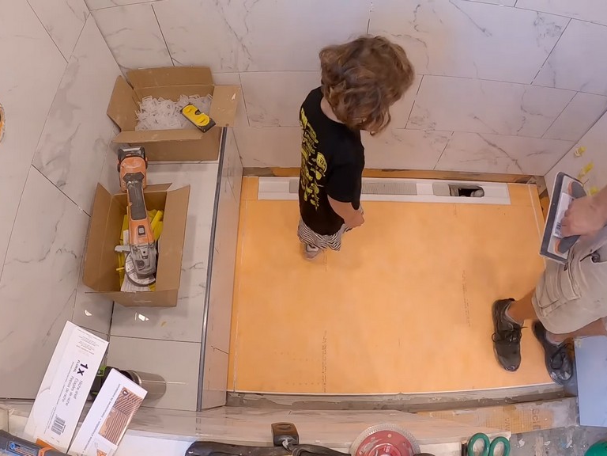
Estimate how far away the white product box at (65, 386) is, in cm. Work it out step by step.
Endpoints: (87, 330), (43, 442)
Real size: about 23.5 cm
Size in the image = sqrt((87 - 43)^2 + (442 - 330)^2) = 120 px
Focal length: about 450 px
Distance = focal length * real size / size in the image = 450 * 23.5 / 120 = 88.1 cm
